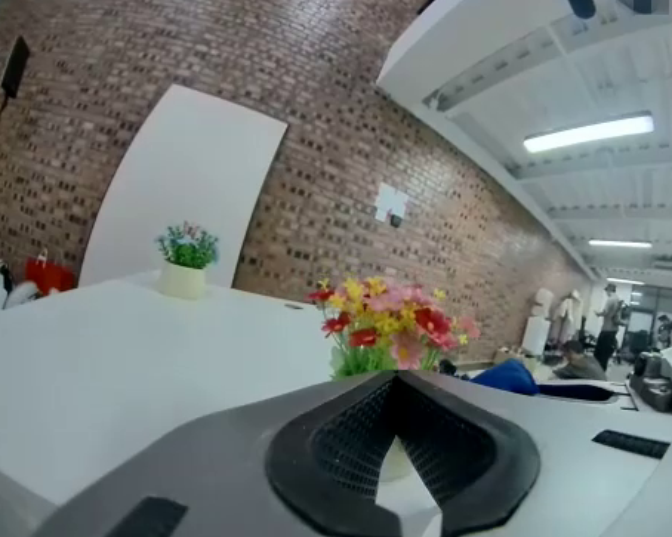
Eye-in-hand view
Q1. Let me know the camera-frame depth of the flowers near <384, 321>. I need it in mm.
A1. It's about 153 mm away.

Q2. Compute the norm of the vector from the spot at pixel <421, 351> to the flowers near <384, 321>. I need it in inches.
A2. Just about 1.4 in.

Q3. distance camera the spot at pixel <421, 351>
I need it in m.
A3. That's 0.148 m.

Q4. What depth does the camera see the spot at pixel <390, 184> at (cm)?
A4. Somewhere near 178.4 cm.

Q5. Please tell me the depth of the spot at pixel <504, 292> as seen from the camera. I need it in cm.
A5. Estimated at 247.4 cm.

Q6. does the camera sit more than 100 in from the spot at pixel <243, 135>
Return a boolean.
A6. false

